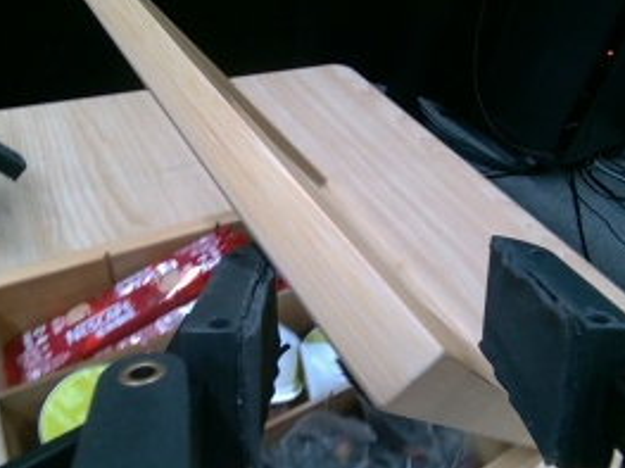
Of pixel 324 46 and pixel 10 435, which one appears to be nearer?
pixel 10 435

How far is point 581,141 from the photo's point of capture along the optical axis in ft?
5.300

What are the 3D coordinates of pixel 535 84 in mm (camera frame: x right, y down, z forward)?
(673, -451, 1521)

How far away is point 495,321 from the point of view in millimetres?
94

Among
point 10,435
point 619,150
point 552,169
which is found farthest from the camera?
point 619,150

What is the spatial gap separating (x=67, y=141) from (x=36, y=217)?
111 mm

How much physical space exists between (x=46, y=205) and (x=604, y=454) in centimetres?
45.9

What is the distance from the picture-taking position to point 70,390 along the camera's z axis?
0.245 metres

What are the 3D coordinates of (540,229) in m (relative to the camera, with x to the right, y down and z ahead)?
(0.224, -0.005, 0.494)

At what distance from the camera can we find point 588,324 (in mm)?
66

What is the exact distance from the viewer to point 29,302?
301 millimetres

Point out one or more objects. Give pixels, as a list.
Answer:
- box lid (312, 229)

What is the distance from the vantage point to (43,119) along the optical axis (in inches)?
20.95

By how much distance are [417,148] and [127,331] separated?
0.391 metres

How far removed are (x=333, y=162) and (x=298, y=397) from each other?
0.306m

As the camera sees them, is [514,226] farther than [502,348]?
Yes

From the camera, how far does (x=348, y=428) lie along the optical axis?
0.245 metres

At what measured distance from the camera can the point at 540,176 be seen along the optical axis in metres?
1.741
